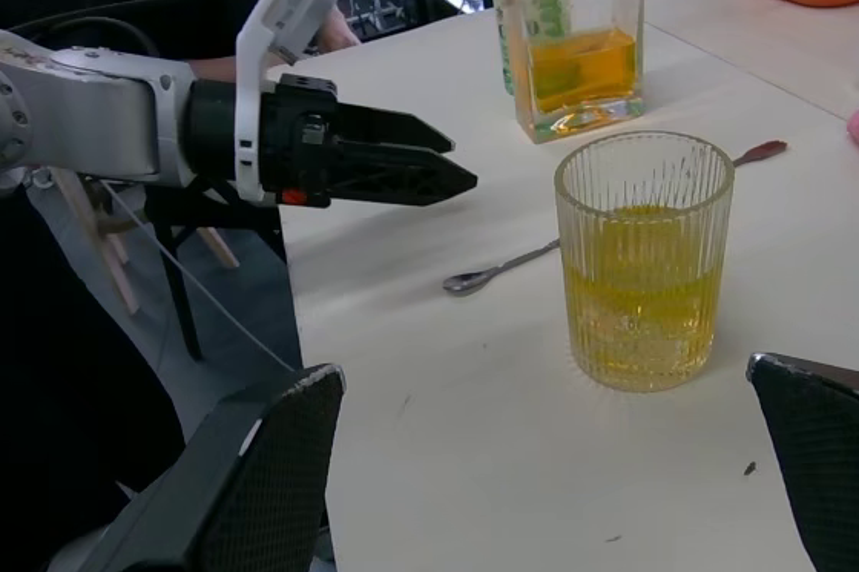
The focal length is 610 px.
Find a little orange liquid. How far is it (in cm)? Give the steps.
Position in the image: (591, 65)
Endpoints: (532, 79), (635, 59)
Size in pixels = √((635 − 532)² + (79 − 59)²) = 105 px
True size ≈ 7.7 cm
Depth = focal length × true size ÷ size in pixels = 610 × 7.7 ÷ 105 = 44.7 cm
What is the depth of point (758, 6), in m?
0.603
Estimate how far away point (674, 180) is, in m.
0.261
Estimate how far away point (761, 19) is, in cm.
57.8
